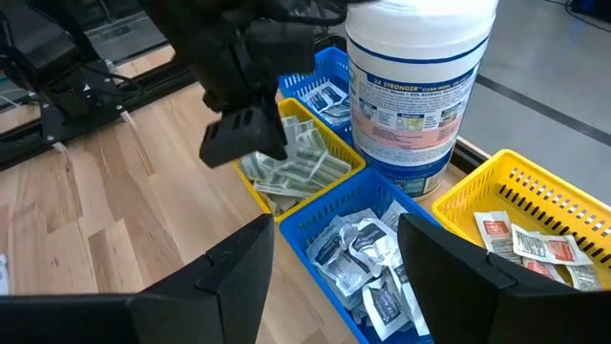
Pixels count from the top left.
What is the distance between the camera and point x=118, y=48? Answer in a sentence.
The distance between the lens and point x=118, y=48 is 245.3 centimetres.
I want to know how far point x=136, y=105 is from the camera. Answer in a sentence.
The range from the camera to point x=136, y=105 is 52.9 centimetres.
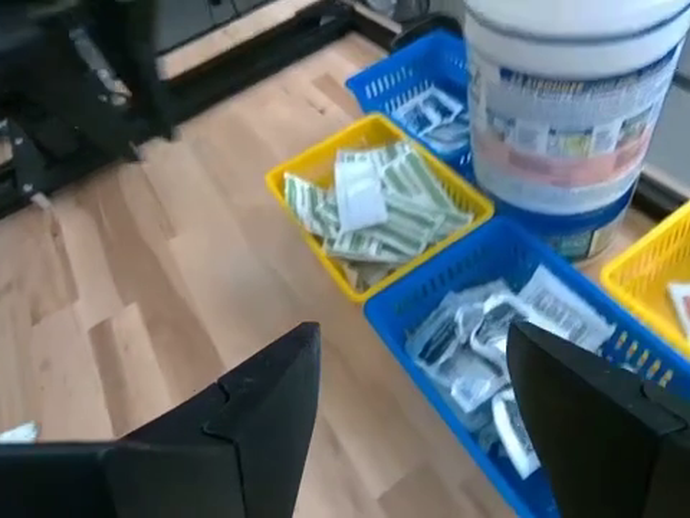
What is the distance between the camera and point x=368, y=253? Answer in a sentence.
The distance between the lens and point x=368, y=253 is 31.8 centimetres.
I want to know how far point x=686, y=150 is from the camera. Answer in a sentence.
The range from the camera to point x=686, y=150 is 137.5 centimetres.
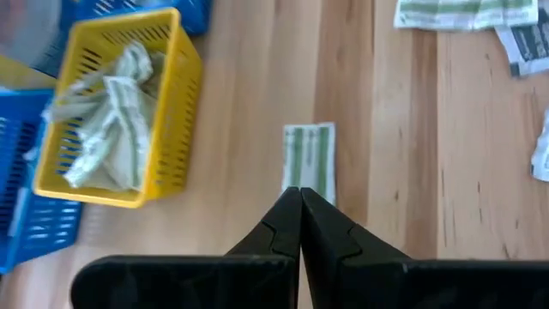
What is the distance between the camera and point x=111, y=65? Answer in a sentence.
The distance between the lens and point x=111, y=65 is 23.9 centimetres.
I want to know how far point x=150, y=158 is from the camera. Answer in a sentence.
The range from the camera to point x=150, y=158 is 19.3 centimetres.
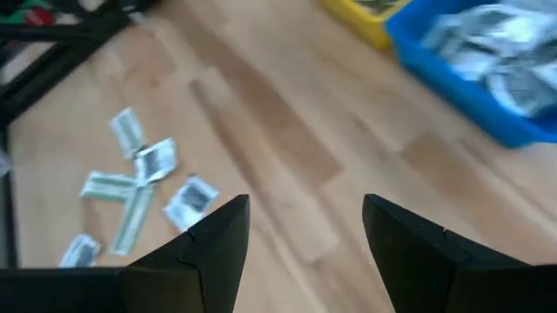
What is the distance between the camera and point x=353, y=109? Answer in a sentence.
The distance between the lens and point x=353, y=109 is 28.5 centimetres.
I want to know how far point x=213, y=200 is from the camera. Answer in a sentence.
The range from the camera to point x=213, y=200 is 30.2 centimetres.
